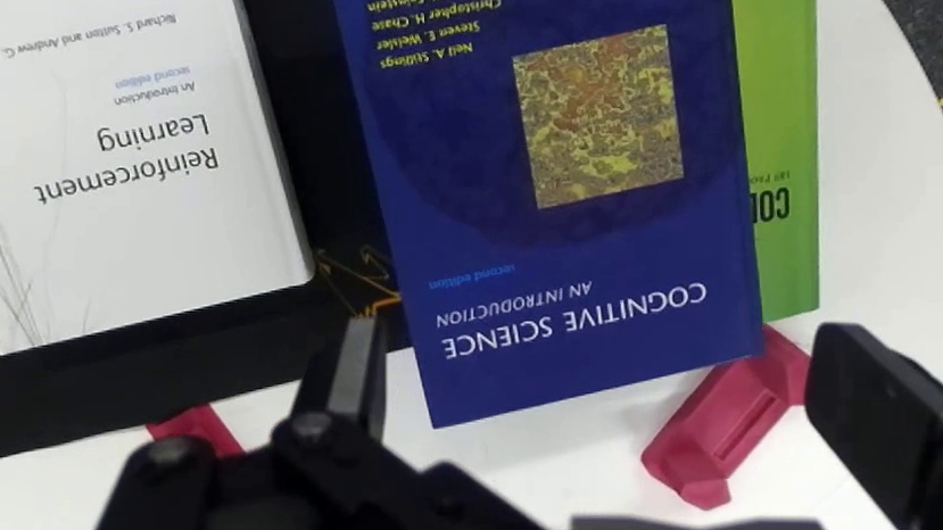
> Is the width of the mottled gold square seen at (596, 84) above 3 centimetres?
yes
